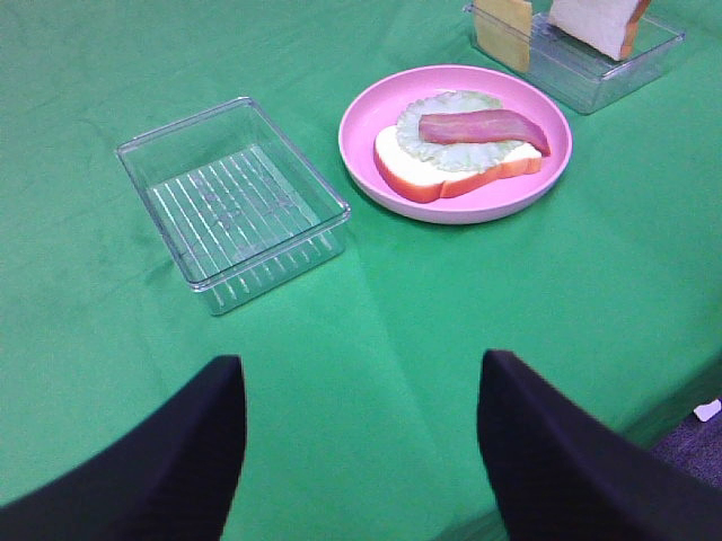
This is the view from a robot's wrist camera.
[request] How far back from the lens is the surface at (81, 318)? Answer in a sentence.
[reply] I'd estimate 43.6 cm.
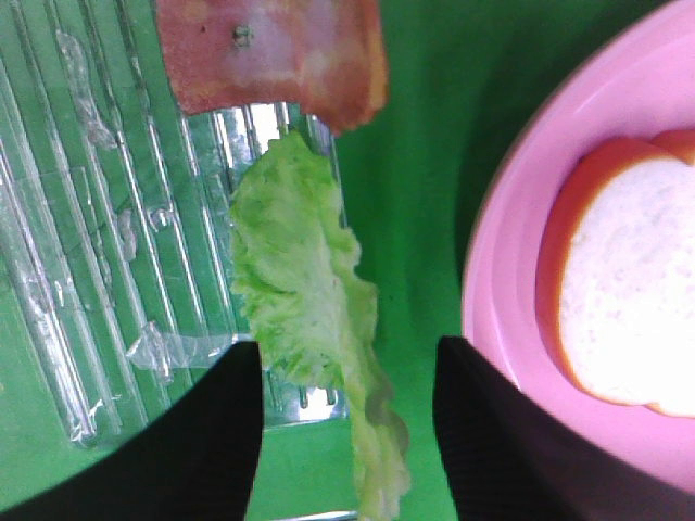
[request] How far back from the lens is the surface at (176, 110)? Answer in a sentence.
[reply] I'd estimate 18.2 cm.
